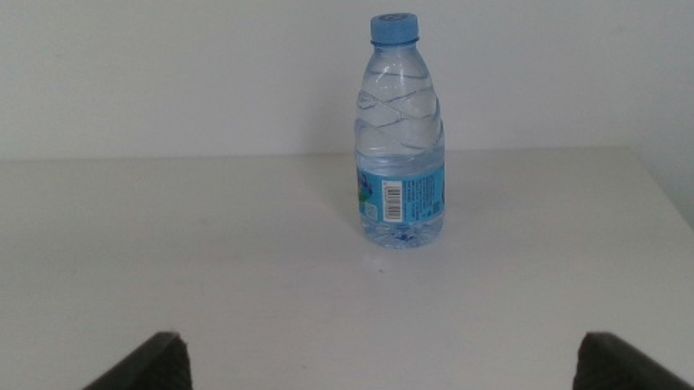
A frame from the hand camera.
the point at 394,19-the point at 573,46 closer to camera: point at 394,19
farther from lens, the point at 359,302 or the point at 489,236: point at 489,236
estimated depth of the point at 583,133 (mm): 636
nearer of the point at 549,259 and the point at 516,46: point at 549,259
spatial distance the point at 359,302 to the point at 573,46 (mm): 332
the point at 394,19 ↔ the point at 489,236 distance (mm): 184
distance the point at 583,133 to the point at 516,46 (mm): 114
